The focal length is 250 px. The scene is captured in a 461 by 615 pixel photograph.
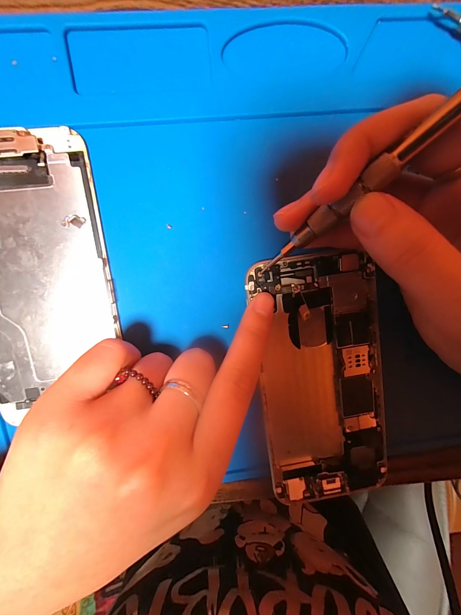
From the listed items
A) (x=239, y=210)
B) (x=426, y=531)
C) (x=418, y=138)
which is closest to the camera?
(x=418, y=138)

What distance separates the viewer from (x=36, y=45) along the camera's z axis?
10.5cm

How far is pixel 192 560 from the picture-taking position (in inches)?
6.95

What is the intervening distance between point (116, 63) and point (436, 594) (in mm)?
640

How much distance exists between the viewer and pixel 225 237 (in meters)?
0.12

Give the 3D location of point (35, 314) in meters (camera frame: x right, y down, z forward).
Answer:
(-0.093, 0.003, 0.119)

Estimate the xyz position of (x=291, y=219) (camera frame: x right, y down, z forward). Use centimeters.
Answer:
(2.5, -3.5, 10.1)

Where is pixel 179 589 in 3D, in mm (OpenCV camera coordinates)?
(-31, 172, 153)

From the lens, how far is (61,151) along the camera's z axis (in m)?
0.11

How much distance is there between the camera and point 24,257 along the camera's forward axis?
11.4cm

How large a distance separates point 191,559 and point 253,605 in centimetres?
5.9

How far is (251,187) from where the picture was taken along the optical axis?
12.1 cm

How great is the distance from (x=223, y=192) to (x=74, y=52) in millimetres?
83

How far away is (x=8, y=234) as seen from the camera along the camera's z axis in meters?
0.11

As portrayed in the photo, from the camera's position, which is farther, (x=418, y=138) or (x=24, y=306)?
(x=24, y=306)

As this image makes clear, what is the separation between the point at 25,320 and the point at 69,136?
8.5cm

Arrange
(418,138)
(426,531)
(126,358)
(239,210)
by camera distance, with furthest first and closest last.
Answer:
(426,531) > (239,210) > (126,358) > (418,138)

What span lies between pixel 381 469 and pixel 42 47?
0.865 ft

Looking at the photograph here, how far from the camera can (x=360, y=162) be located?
0.274 feet

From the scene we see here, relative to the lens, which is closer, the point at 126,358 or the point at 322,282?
the point at 126,358

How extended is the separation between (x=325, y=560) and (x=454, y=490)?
0.61 metres

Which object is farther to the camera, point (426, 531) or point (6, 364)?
point (426, 531)

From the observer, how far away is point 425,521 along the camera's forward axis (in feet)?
1.18
